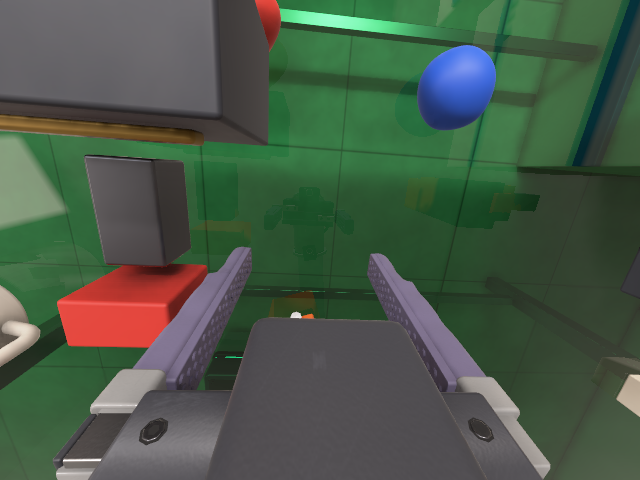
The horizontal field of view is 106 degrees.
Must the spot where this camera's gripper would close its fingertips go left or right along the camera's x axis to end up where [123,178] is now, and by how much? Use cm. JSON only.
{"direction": "left", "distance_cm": 9.5}

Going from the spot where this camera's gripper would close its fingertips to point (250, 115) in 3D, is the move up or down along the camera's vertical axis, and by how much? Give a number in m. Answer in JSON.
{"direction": "up", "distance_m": 0.068}

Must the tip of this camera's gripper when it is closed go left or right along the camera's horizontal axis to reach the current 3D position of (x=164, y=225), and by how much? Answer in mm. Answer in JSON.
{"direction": "left", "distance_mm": 81}

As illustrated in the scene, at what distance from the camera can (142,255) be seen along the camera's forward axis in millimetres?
136

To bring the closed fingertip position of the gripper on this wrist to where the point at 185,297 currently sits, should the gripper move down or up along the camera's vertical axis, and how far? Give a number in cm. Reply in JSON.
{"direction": "down", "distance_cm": 1.9}

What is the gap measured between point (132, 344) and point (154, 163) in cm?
9.7

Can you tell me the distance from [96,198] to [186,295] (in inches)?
2.70

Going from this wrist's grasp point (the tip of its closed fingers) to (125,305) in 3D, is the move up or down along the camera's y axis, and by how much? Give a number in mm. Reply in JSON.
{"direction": "down", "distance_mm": 18}

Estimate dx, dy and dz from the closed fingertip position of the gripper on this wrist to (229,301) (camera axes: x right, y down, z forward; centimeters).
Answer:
(-3.8, 1.5, -5.1)

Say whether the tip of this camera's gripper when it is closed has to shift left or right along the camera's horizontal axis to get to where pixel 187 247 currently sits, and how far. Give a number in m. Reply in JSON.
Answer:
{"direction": "left", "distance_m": 0.084}

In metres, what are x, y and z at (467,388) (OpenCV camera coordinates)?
(0.044, 0.044, 0.071)

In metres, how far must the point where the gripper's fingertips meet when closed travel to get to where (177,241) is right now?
0.09

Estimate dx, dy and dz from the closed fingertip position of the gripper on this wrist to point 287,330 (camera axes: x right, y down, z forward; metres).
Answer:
(0.000, 0.002, -0.123)

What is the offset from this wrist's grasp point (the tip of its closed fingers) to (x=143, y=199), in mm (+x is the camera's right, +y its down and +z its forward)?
(-87, -36, -41)

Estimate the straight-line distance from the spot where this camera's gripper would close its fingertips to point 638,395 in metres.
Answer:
0.43

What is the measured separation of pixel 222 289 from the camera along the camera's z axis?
11.3 cm

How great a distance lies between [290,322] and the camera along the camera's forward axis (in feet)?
0.15

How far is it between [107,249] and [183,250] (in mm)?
38

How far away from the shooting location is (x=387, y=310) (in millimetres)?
129

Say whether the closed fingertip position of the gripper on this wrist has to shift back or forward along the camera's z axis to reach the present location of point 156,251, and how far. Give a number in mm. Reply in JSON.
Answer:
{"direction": "back", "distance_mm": 32}
